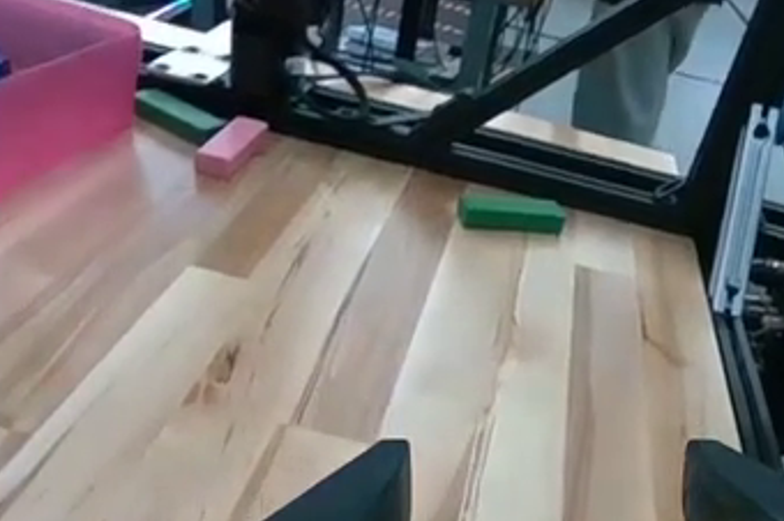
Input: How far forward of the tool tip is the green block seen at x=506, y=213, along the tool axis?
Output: 43.3 cm.
